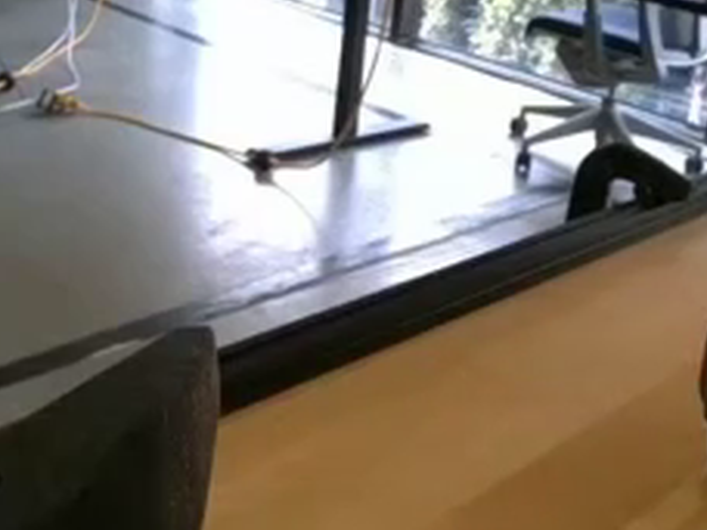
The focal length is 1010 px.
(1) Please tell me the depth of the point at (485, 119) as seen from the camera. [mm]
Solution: The camera is 3516 millimeters from the point at (485, 119).
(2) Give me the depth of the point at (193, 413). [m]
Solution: Approximately 0.094 meters.
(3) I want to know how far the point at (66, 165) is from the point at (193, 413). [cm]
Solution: Looks like 282.5 centimeters.
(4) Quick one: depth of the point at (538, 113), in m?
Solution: 3.291 meters or so.
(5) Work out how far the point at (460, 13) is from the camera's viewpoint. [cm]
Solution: It's about 393.0 centimeters away.
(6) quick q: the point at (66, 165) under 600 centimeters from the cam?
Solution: Yep.
